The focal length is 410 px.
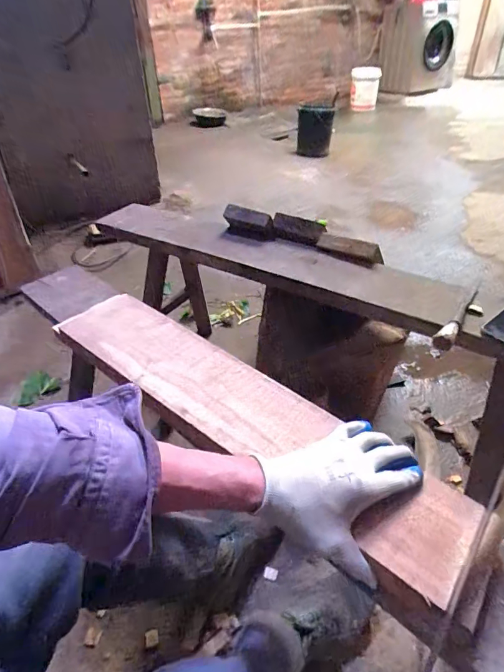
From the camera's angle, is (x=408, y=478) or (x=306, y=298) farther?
(x=306, y=298)

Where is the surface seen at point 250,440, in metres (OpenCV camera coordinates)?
(-0.002, 0.124, 0.488)

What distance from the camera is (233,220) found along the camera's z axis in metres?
1.029

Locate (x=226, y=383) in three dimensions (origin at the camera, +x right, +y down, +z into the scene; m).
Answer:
(-0.035, 0.066, 0.567)

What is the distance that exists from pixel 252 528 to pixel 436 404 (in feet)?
2.256

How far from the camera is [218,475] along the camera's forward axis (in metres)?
0.370

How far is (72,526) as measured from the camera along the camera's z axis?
317 mm

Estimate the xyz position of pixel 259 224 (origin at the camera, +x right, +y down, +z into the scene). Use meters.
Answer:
(0.019, -0.273, 1.006)

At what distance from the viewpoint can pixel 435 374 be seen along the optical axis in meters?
1.328

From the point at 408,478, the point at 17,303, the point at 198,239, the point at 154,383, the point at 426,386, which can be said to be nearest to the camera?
the point at 408,478

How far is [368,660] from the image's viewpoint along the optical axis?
0.725 m

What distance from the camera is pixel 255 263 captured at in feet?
3.005

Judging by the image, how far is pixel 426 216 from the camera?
248.1cm

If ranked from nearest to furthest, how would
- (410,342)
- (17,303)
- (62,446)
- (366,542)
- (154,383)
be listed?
(62,446) → (366,542) → (154,383) → (410,342) → (17,303)

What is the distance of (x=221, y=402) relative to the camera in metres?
0.538

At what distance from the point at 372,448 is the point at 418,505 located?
0.230 feet

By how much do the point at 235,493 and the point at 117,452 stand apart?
0.115 m

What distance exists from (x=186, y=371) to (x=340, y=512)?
11.51 inches

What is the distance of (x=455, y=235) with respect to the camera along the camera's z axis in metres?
2.181

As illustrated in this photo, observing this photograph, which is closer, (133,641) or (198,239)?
(133,641)

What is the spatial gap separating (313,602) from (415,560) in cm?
45.4

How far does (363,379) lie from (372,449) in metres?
0.547

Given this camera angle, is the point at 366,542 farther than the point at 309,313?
No
